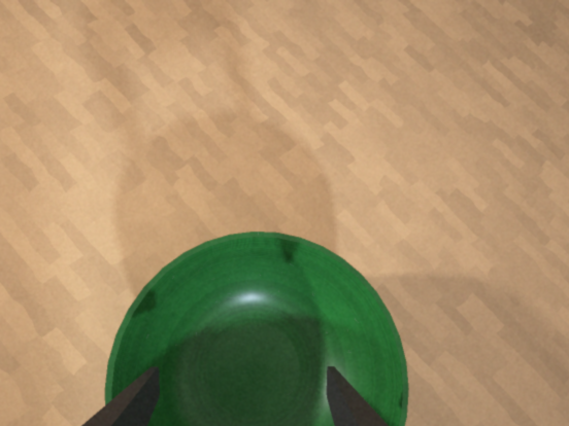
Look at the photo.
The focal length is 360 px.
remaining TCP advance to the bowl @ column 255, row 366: 0.061m
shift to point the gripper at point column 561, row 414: right by 0.207m, down by 0.064m
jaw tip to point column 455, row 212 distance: 0.207m
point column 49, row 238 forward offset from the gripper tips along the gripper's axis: 0.082m
